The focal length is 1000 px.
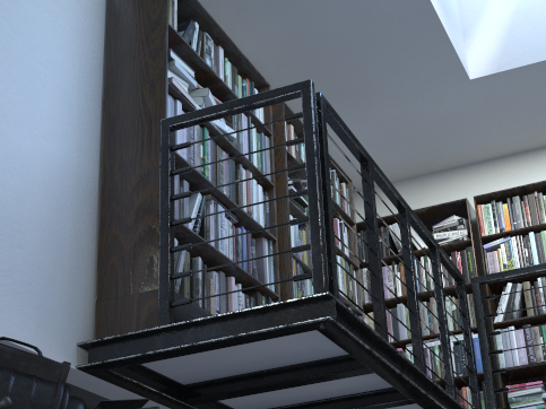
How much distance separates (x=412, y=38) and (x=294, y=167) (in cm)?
218

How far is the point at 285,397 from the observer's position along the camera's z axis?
4.28 m

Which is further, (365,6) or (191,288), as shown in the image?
(365,6)

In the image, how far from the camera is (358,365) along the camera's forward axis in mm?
3777

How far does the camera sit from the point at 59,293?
353cm

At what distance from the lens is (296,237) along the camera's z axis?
16.4 feet

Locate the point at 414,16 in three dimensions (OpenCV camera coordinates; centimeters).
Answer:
(74, -99, 524)

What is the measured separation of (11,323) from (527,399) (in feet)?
11.3

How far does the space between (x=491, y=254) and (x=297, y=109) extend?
1507 mm

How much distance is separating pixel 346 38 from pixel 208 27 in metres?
1.04

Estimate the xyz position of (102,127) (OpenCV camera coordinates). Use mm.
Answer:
(-675, -308, 4054)

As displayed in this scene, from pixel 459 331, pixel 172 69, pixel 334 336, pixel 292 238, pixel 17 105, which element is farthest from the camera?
pixel 459 331

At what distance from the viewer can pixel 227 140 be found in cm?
442

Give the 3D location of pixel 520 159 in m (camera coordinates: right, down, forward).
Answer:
(1.66, -0.30, 6.61)

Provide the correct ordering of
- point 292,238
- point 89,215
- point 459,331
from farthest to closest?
point 459,331 > point 292,238 > point 89,215

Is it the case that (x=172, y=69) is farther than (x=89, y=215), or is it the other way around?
(x=172, y=69)

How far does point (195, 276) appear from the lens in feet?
12.8

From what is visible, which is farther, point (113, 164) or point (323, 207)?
point (113, 164)

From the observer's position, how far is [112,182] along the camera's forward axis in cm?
390

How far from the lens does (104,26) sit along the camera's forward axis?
426 cm

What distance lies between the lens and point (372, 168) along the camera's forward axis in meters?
4.13

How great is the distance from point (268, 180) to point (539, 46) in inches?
77.8

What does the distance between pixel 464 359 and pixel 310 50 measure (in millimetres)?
2067
